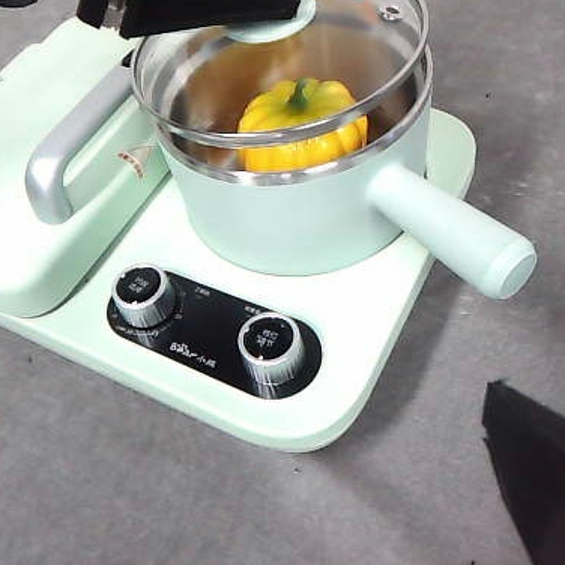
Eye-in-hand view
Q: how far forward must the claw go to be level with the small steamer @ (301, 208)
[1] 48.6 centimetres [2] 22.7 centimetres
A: 2
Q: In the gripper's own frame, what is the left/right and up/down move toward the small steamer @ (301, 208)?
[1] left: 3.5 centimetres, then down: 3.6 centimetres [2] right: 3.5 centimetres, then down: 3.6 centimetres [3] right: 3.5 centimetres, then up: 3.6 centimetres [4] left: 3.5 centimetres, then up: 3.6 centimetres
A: 2
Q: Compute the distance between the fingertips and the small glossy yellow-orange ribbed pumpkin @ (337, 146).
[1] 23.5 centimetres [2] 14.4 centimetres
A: 1
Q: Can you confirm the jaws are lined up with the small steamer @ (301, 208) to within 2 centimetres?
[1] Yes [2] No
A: 2
